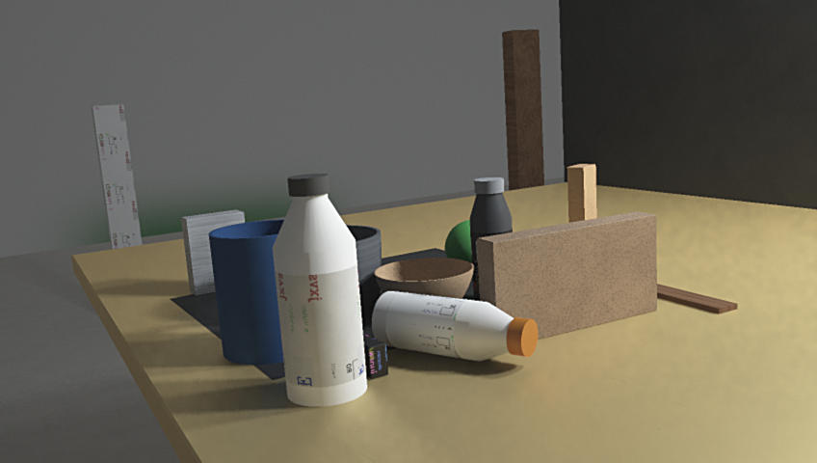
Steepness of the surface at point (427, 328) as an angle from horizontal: 78 degrees
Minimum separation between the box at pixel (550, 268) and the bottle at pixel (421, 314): 0.3cm
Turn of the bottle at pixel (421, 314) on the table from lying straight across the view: 35 degrees
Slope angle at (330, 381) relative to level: 90 degrees
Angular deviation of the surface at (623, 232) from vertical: 0 degrees
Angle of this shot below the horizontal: 10 degrees
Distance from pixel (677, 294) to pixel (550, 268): 17.4cm
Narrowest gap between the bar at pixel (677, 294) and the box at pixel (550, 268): 3.3cm
